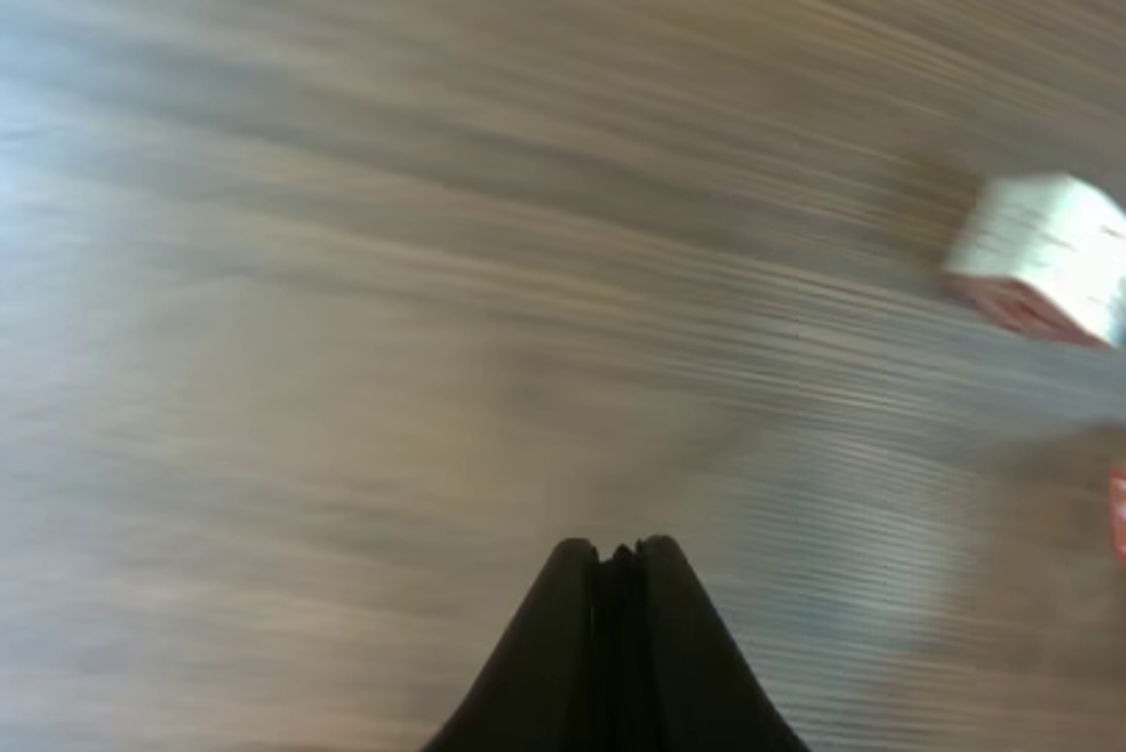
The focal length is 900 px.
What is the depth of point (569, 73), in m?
0.20
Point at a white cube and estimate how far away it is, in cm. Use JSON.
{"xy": [1055, 262], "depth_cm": 21.4}
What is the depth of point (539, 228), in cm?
20.3
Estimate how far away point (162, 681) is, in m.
0.18
